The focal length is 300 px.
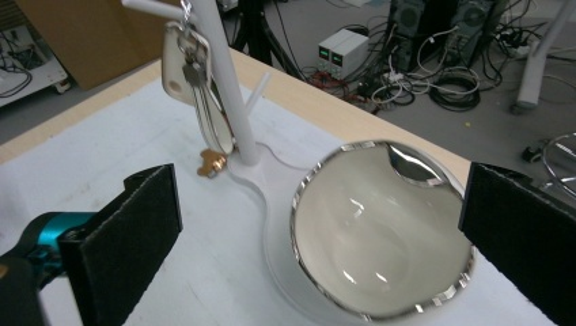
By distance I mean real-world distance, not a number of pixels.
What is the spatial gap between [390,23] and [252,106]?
137.2cm

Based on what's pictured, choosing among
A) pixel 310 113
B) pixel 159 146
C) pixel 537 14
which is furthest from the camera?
pixel 537 14

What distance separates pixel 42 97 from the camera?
5.414ft

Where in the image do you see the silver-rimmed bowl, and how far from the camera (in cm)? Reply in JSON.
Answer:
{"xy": [381, 230], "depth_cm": 26.6}

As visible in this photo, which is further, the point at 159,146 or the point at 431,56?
the point at 431,56

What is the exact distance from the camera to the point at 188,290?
0.277 metres

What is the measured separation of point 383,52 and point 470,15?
38.5 cm

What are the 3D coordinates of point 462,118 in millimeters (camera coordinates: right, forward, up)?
(750, 1261, 188)

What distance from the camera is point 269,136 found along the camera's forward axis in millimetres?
395

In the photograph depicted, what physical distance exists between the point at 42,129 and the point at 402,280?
57.4 centimetres

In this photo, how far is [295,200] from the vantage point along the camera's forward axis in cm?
22.6

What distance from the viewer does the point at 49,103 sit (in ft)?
5.271

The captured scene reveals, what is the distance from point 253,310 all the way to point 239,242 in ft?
0.221

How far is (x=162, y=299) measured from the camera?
27.4 centimetres

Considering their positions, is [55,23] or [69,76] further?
[69,76]

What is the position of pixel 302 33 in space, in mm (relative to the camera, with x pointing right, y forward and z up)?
(92, 1883, 827)

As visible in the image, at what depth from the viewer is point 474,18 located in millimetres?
1285

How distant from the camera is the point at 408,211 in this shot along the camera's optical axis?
0.800 feet
